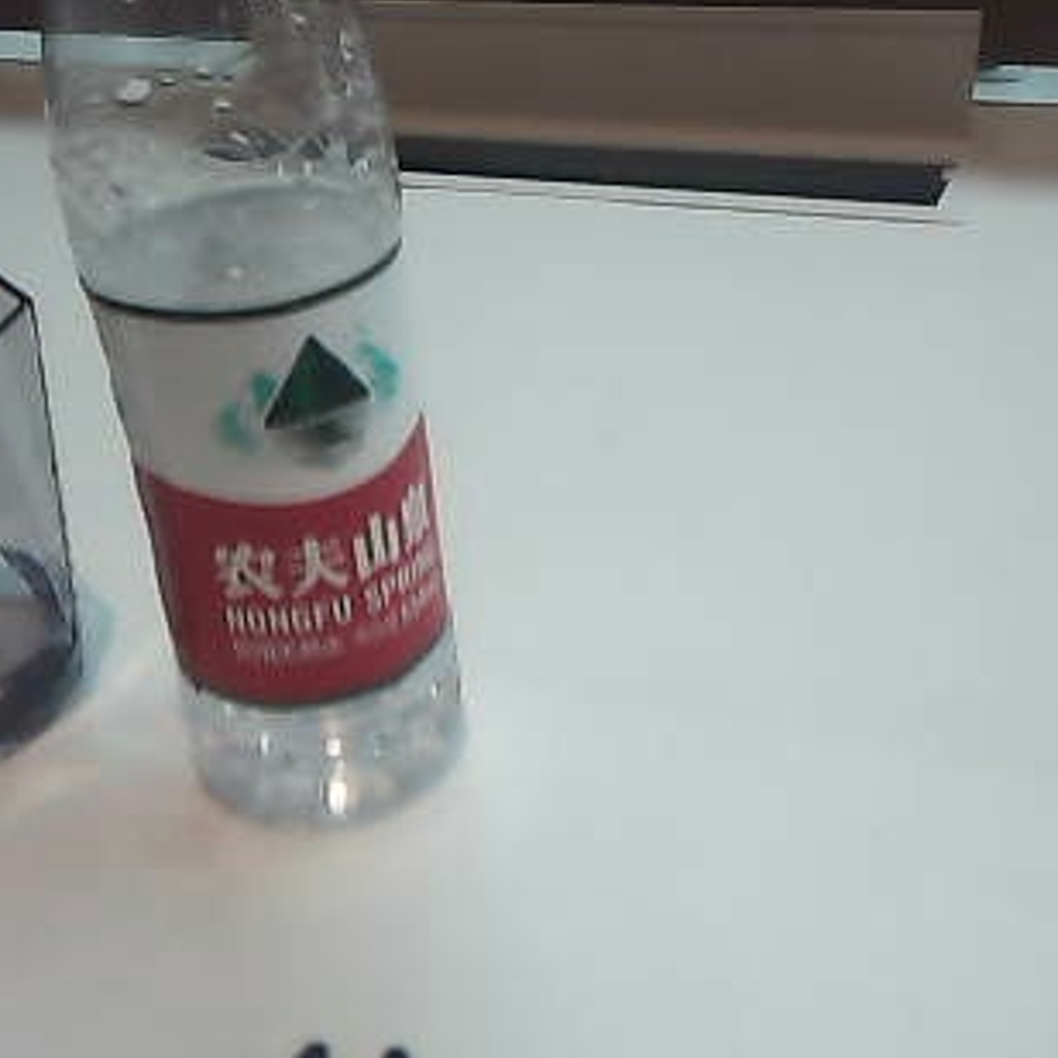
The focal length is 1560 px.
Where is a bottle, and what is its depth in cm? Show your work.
Pixel: (221, 142)
Edges: (83, 283), (397, 207)
Size in the image = √((397 − 83)² + (283 − 207)²) = 323 px
Real size ≈ 5.9 cm
Depth = focal length × real size / size in the image = 1560 × 5.9 / 323 = 28.5 cm
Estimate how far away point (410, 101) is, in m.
0.789
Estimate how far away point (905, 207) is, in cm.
63.0
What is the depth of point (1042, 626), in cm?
38.4
